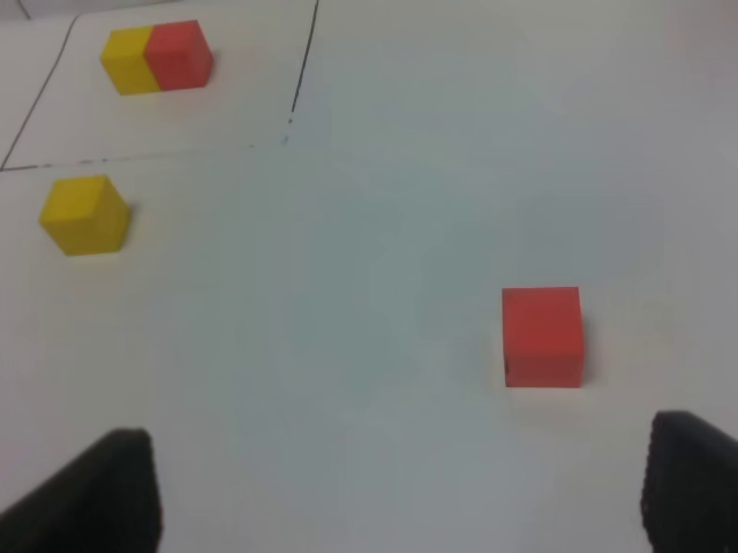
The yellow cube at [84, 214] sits 18.1 inches from the camera.
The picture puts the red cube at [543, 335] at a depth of 13.9 inches.
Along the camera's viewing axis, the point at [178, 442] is 15.1 inches out.
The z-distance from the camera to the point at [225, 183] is 20.1 inches.
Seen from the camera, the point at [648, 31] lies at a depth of 21.5 inches.
